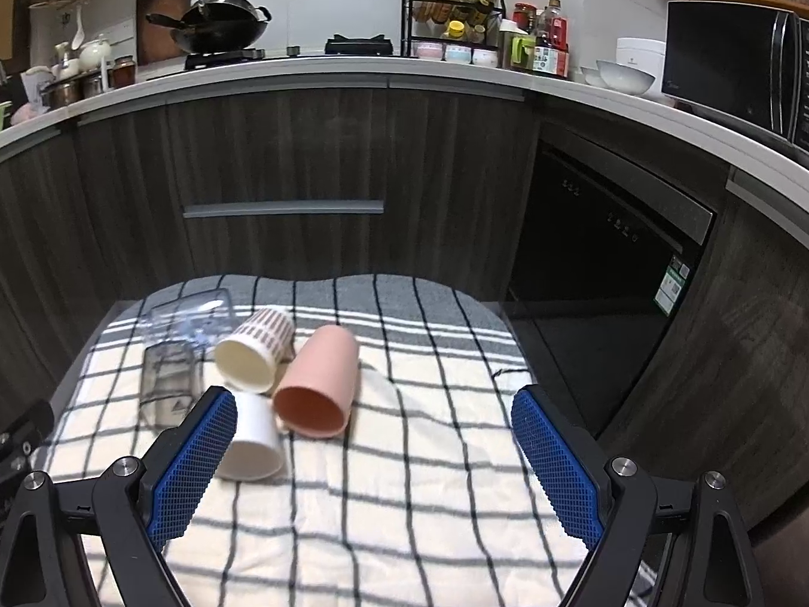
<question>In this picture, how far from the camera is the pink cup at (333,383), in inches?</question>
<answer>About 13.0 in.</answer>
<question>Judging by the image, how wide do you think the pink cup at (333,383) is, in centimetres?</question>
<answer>I'd put it at 6.9 cm.</answer>
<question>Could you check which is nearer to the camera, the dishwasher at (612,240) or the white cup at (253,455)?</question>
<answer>the white cup</answer>
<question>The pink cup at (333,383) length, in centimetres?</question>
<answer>close to 12.2 cm</answer>
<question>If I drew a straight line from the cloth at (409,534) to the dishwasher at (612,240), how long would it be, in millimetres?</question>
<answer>Best guess: 612 mm.</answer>
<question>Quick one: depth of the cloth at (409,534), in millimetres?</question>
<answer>Somewhere near 265 mm.</answer>
